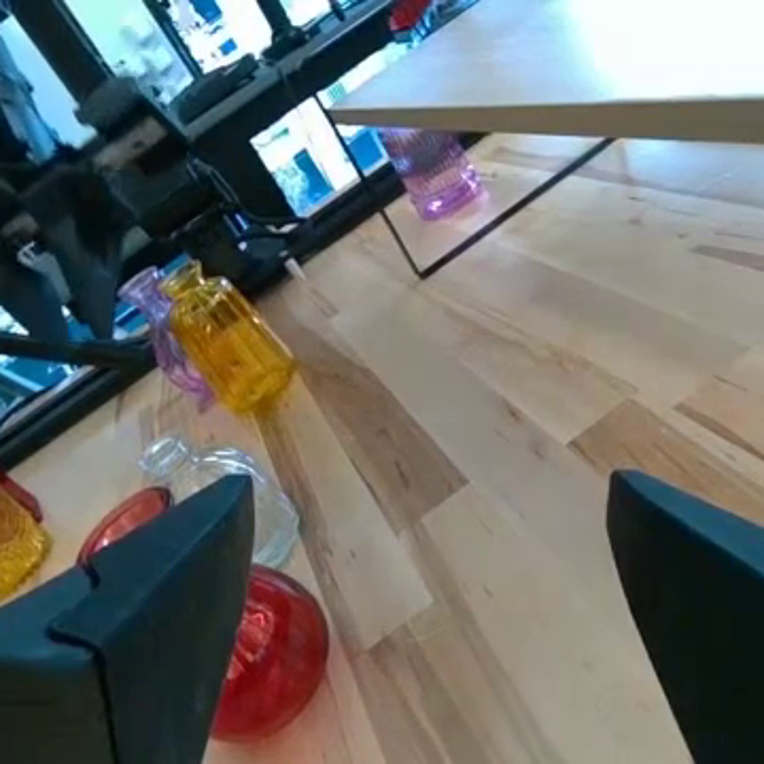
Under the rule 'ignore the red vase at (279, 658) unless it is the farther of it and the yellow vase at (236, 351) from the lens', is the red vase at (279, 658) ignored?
yes
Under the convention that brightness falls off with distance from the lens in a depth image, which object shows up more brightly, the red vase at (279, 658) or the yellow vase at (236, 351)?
the red vase
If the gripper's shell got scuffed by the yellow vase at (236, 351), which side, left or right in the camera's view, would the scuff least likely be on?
right
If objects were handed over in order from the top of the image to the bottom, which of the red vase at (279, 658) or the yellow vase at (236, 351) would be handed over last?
the red vase
